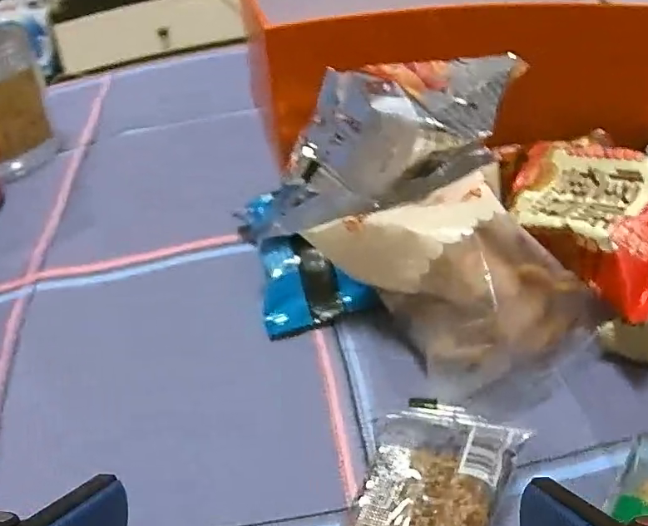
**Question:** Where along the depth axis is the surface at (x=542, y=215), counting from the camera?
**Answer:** ~25 cm.

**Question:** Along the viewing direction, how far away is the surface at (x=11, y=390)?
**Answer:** ~25 cm.

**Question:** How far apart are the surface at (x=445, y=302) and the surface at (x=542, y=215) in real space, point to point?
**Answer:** ~7 cm.

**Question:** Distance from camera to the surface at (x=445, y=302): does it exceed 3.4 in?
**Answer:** Yes.

